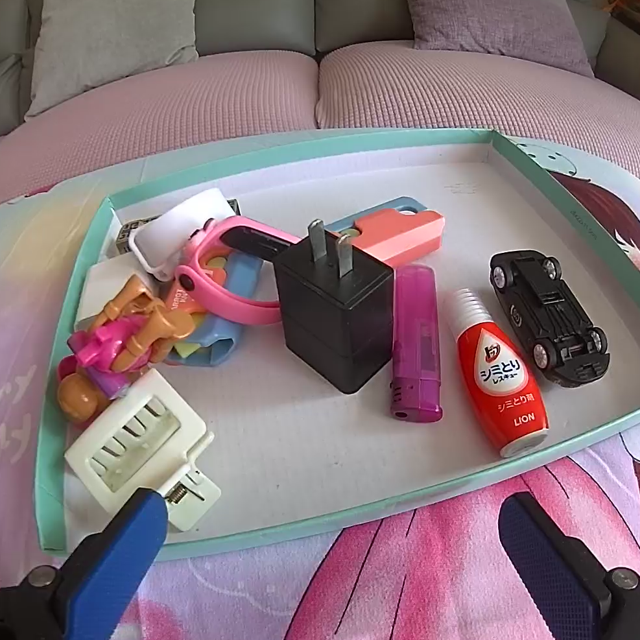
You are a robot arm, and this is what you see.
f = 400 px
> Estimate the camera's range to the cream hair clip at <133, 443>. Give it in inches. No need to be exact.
5 in.
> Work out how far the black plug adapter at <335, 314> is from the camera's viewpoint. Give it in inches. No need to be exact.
5 in.
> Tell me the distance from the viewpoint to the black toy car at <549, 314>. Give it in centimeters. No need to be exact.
15 cm.
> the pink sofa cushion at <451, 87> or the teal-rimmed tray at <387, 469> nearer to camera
The teal-rimmed tray.
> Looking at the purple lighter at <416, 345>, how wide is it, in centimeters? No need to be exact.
2 cm.
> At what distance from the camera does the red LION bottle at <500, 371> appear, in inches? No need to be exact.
6 in.
